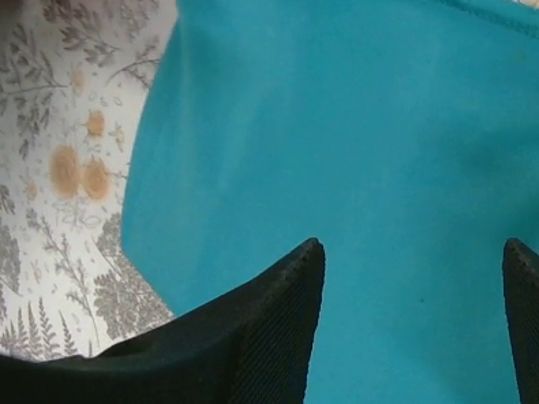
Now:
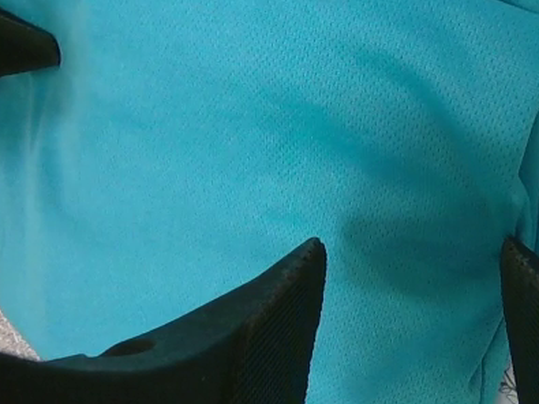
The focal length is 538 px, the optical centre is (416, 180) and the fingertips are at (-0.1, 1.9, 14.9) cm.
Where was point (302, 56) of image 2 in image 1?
[479, 97]
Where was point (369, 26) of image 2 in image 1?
out of view
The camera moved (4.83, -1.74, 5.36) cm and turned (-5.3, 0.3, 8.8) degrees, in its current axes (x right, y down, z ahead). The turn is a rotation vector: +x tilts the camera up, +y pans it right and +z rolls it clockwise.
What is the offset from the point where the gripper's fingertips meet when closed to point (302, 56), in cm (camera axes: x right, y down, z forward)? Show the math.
Same point in image 1: (479, 97)
Lens distortion: small
With the camera's turn undone = (479, 97) rotated by (5.3, -0.3, -8.8) degrees = (460, 37)
Shift in x = 460 - 302 = 158 px
Pixels from centre = 460 - 416 = 44 px
Depth = (focal length * move right - pixels from centre * move ahead) / shift = (538 * 4.83 - 44 * 5.36) / 158 = (2598.54 - 235.84) / 158 = 2362.7 / 158 = 15.0 cm
Right of the camera = (x - centre x) * depth / focal length = (302 - 416) * 15.0 / 538 = -3.2 cm
Down from the camera = (y - centre y) * depth / focal length = (56 - 180) * 15.0 / 538 = -3.5 cm
Offset = (right, down, depth) - fingertips = (-3.2, -3.5, 15.0) - (-0.1, 1.9, 14.9) = (-3.1, -5.4, 0.1) cm
Between the fingers? no
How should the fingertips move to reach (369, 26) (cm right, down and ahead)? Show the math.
Same point in image 1: out of view, so can't triangulate
Depth by eye: about 13.9 cm
Right of the camera = (x - centre x) * depth / focal length = (369 - 416) * 13.9 / 538 = -1.2 cm
Down from the camera = (y - centre y) * depth / focal length = (26 - 180) * 13.9 / 538 = -4.0 cm
Offset = (right, down, depth) - fingertips = (-1.2, -4.0, 13.9) - (-0.1, 1.9, 14.9) = (-1.1, -5.9, -1.0) cm
Between the fingers? no
